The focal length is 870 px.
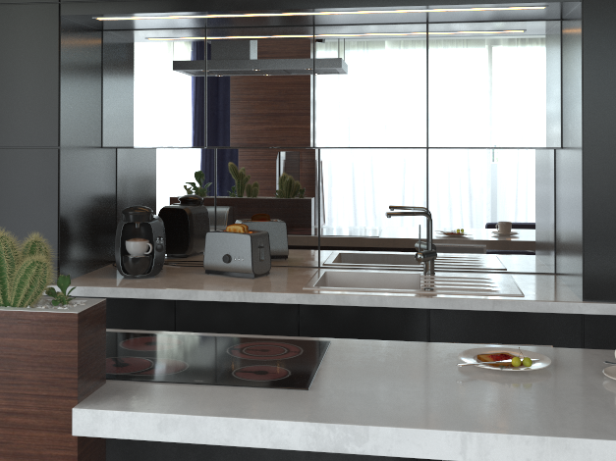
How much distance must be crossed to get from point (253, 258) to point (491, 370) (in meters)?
1.61

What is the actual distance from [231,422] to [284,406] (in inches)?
5.5

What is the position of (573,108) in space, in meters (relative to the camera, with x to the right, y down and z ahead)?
(1.04, -0.48, 3.42)

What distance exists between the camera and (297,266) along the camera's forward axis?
4.11 metres

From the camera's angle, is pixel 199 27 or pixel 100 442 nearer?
pixel 100 442

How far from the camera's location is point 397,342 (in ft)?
8.54

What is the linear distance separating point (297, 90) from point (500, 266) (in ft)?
3.96

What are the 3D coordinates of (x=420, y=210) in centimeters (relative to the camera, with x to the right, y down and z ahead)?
(51, -10, 401)

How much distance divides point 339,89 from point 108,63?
3.55 ft

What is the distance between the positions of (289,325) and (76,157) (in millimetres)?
1169

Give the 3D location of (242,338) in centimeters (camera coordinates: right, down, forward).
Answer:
(-20, 32, 261)

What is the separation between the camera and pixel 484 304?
10.9 ft

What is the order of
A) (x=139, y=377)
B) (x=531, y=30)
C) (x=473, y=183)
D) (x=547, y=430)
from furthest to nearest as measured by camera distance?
1. (x=473, y=183)
2. (x=531, y=30)
3. (x=139, y=377)
4. (x=547, y=430)

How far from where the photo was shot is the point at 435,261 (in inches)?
158

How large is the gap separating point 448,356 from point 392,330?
3.14 feet

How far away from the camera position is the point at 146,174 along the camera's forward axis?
4165mm

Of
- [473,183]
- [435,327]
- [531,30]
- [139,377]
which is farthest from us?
[473,183]

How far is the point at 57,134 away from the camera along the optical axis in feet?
11.5

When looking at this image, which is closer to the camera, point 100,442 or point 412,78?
point 100,442

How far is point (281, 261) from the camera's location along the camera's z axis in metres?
4.12

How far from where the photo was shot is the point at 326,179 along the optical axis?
4.05m

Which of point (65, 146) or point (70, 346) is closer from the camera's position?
point (70, 346)

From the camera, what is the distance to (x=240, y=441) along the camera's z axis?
1896mm
